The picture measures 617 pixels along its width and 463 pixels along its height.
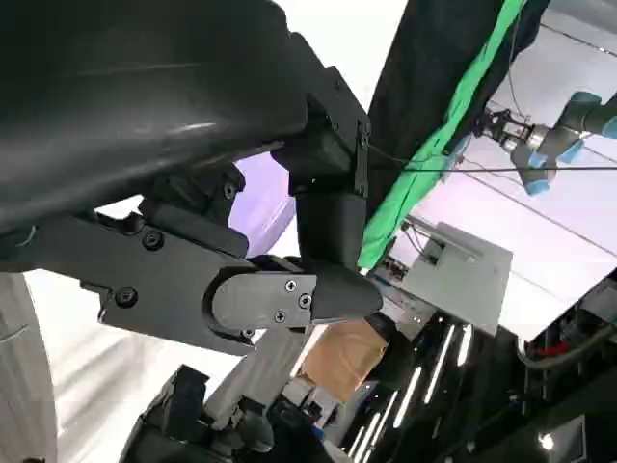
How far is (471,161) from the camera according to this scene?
203.5 centimetres

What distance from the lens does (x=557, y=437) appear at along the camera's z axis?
2.927 metres

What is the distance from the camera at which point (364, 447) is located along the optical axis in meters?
5.054

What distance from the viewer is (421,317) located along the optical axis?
572.1 centimetres

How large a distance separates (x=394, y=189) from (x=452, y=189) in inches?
55.01

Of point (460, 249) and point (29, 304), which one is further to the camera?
point (460, 249)

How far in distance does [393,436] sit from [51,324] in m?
5.631

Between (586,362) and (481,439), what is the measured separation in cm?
137.2

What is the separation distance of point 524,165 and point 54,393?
1.400 meters

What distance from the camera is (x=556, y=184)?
6.237 ft

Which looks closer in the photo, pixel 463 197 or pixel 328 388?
pixel 328 388

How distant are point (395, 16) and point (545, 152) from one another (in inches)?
32.00

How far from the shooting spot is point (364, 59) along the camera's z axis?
0.495 m

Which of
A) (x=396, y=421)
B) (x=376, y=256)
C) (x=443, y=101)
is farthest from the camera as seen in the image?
(x=396, y=421)

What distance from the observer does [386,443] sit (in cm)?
505.0

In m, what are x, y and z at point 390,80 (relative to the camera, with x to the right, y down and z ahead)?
(0.151, -0.299, 0.740)

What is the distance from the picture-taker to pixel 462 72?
72.4 centimetres

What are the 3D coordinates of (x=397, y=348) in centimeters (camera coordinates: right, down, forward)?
(51.9, 71.7, 234.5)

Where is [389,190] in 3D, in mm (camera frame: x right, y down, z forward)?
(182, -102, 908)

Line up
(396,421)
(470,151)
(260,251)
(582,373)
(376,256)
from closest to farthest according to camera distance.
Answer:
(260,251) → (376,256) → (470,151) → (582,373) → (396,421)

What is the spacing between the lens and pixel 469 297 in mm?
1357

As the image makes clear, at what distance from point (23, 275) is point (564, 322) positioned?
14.368 feet

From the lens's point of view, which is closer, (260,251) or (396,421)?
(260,251)
